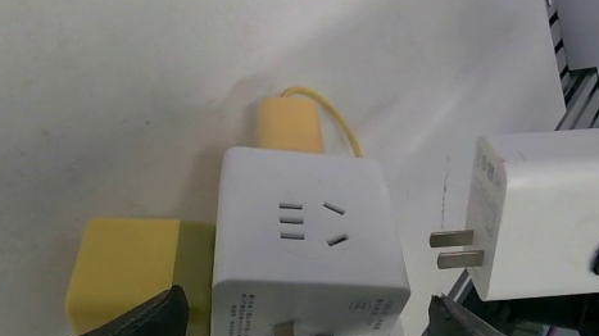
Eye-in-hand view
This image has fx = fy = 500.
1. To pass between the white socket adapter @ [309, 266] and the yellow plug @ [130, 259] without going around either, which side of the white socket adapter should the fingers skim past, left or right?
left
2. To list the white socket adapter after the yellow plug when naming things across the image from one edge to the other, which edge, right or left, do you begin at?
left
